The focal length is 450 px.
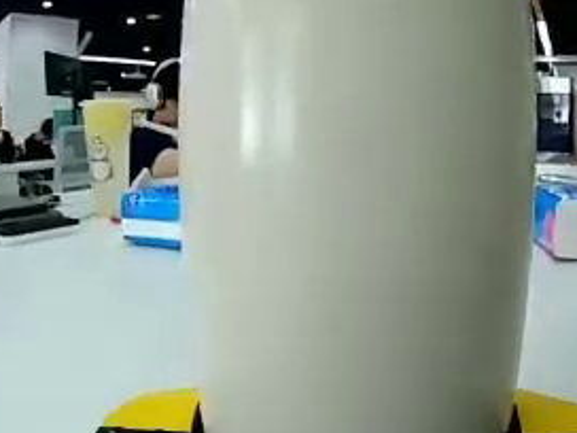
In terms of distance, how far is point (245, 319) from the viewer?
6.5 centimetres

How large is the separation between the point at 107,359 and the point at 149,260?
0.205 metres

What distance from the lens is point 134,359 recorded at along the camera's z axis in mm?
232

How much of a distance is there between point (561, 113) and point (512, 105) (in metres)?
6.170

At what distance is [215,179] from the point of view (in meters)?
0.066

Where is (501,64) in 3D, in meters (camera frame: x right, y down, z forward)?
(0.030, -0.022, 0.056)

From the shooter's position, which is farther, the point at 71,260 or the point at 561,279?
the point at 71,260

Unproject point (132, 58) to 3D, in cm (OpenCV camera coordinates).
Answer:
(-212.4, -200.5, 541.9)

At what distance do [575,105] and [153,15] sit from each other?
225.47 inches

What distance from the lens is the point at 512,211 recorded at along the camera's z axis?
61mm

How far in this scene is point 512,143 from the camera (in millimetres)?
59

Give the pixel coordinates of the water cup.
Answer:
(359, 187)

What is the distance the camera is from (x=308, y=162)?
0.185 feet

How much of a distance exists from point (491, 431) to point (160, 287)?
0.319 m

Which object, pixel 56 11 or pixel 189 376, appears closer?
pixel 189 376

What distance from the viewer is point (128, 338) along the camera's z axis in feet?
0.848

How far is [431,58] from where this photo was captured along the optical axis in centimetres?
5.3

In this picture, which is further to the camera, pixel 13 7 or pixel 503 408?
pixel 13 7
